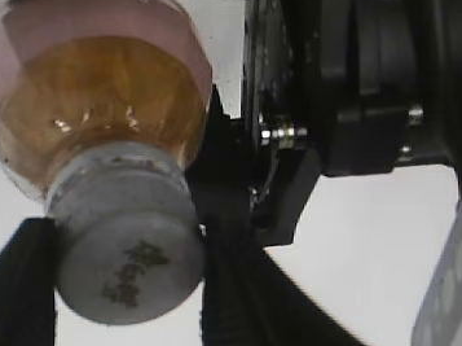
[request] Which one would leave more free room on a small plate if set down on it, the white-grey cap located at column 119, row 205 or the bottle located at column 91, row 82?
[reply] the white-grey cap
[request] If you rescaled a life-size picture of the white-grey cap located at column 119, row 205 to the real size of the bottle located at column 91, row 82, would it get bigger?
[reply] yes
